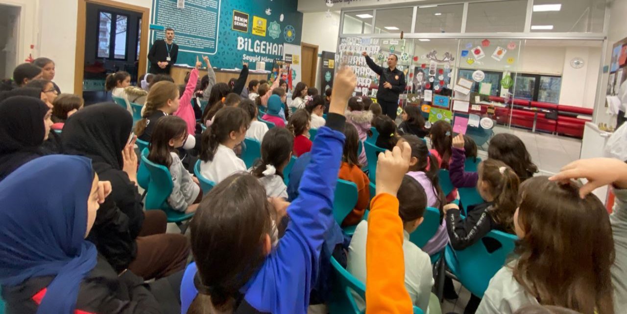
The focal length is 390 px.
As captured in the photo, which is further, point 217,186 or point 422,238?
point 422,238

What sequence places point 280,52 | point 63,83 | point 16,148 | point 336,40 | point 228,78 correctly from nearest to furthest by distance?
point 16,148 → point 63,83 → point 228,78 → point 280,52 → point 336,40

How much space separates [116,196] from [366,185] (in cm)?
148

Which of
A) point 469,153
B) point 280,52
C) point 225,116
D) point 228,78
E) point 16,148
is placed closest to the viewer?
point 16,148

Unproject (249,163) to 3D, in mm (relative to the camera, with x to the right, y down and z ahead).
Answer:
(-569, 54, 3404)

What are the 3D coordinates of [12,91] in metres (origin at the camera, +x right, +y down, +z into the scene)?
(-2.21, -0.48, 2.83)

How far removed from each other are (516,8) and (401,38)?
2.14 metres

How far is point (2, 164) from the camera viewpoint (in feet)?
6.00

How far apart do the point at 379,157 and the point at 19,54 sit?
7.18 metres

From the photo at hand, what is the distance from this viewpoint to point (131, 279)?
4.47 feet

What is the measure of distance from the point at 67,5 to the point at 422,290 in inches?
297

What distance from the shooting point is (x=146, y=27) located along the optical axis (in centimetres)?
766

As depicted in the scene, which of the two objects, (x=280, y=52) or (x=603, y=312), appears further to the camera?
(x=280, y=52)

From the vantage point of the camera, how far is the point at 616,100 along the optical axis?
15.8 ft

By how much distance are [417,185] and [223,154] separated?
139cm

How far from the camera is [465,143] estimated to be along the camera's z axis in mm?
3240

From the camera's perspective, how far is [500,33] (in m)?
6.70

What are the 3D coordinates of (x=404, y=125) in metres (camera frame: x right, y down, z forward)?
(1.16, -0.40, 4.91)

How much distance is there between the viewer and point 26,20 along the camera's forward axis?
6.07 m

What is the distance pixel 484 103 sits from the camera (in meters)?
6.98

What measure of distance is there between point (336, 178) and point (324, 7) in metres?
9.73

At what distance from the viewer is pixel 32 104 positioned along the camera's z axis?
192 cm

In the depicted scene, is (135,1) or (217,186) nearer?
(217,186)
